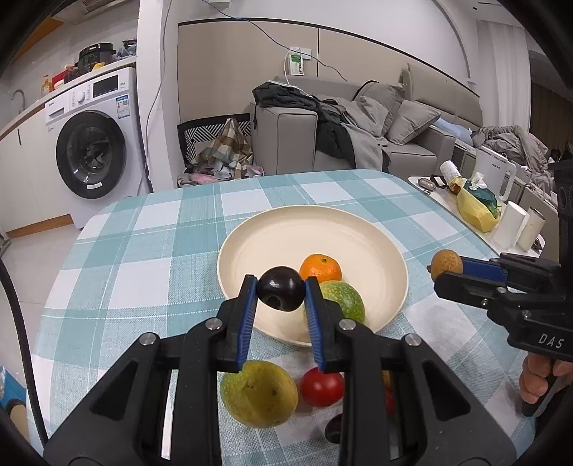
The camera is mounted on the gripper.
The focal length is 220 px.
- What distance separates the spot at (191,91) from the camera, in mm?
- Somewhere near 1251 mm.
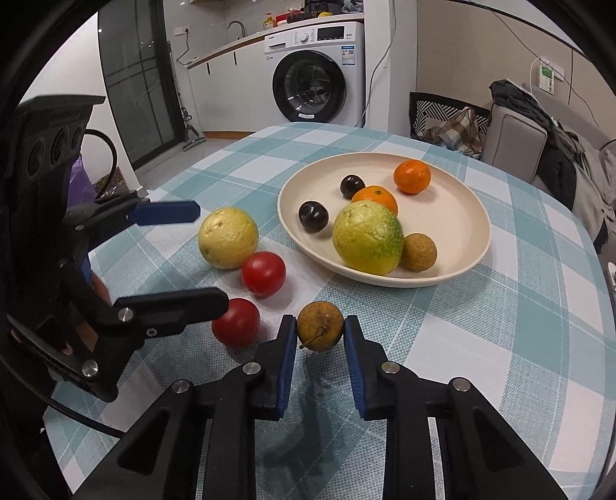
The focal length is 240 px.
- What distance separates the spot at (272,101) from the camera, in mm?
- Somewhere near 1311 mm.
